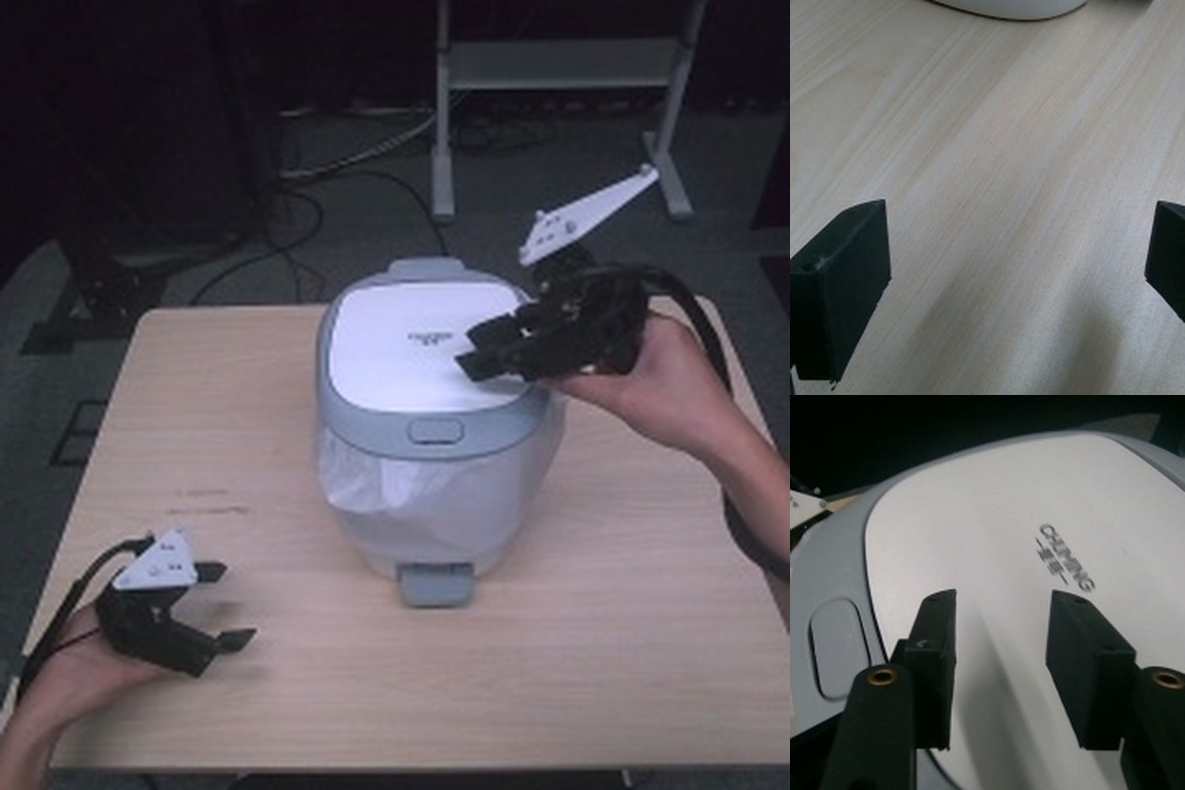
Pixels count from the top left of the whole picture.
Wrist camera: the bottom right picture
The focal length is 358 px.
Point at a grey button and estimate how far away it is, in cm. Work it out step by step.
Position in the image: (835, 659)
Edge pixels: (813, 654), (864, 644)
Apparent size = √((864 - 813)² + (654 - 644)²) = 52 px
Real size ≈ 2.0 cm
Distance = focal length · real size / apparent size = 358 · 2.0 / 52 = 13.8 cm
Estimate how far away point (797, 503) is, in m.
0.345
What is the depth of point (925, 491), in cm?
17.4
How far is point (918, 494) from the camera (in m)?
0.173
